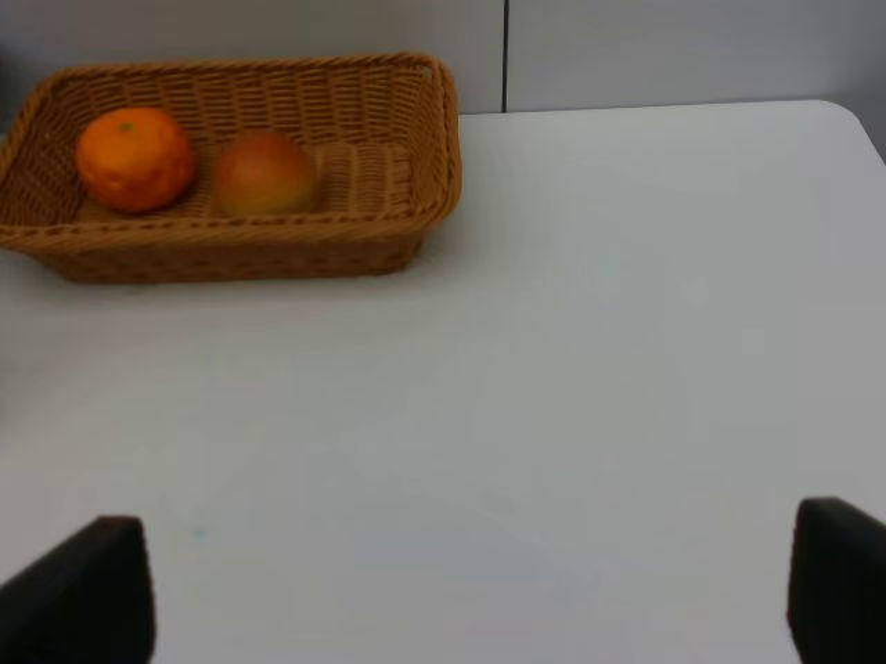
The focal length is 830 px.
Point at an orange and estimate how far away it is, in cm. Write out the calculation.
Pixel: (136, 162)
Opposite edges: (80, 178), (189, 141)
Apparent span = √((189 - 80)² + (178 - 141)²) = 115 px
Actual span ≈ 7.1 cm
Depth = focal length × actual span / apparent span = 830 × 7.1 / 115 = 51.2 cm
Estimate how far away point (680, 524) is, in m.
0.400
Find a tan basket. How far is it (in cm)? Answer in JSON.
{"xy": [374, 116], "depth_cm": 59.4}
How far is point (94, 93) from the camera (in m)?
0.574
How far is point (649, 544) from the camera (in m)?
0.394
